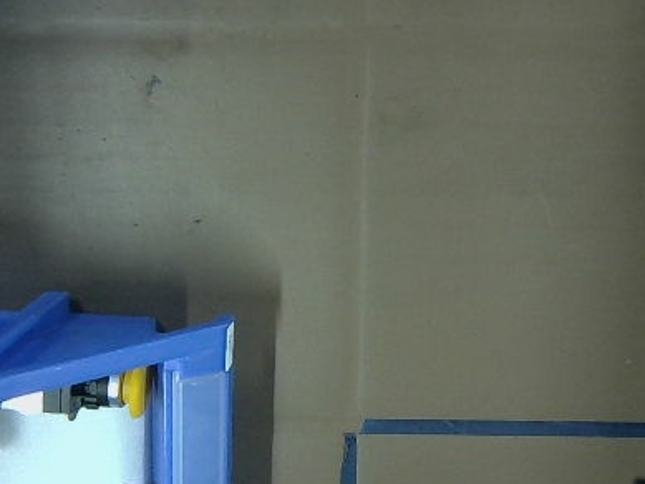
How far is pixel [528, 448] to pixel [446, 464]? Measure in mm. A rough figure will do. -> 52 mm
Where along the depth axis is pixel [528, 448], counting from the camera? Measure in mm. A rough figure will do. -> 483 mm
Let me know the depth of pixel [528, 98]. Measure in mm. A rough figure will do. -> 434 mm
